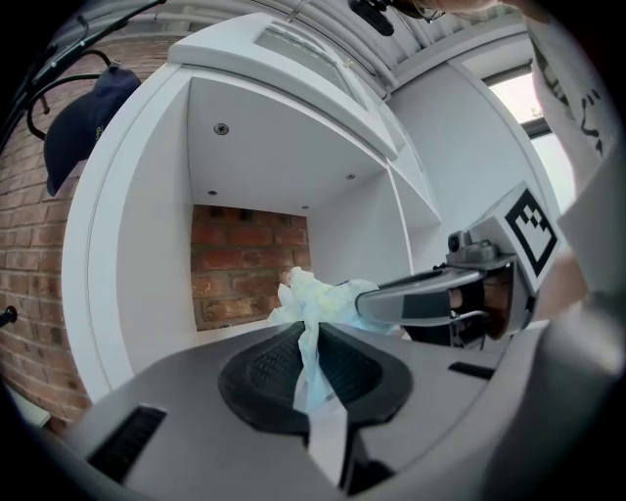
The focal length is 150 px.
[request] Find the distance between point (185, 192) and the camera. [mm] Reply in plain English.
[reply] The scene depth at point (185, 192) is 145 millimeters.
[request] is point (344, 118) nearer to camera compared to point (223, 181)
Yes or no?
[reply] Yes.
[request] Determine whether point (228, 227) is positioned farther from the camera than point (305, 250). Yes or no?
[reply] No.
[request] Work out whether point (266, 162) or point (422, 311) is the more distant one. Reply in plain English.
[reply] Given point (266, 162) and point (422, 311), the farther one from the lens is point (266, 162).
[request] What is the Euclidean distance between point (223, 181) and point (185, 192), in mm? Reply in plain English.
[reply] Between point (223, 181) and point (185, 192), the distance is 57 millimeters.
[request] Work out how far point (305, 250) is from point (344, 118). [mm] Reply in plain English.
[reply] The distance separating point (305, 250) and point (344, 118) is roughly 362 millimeters.
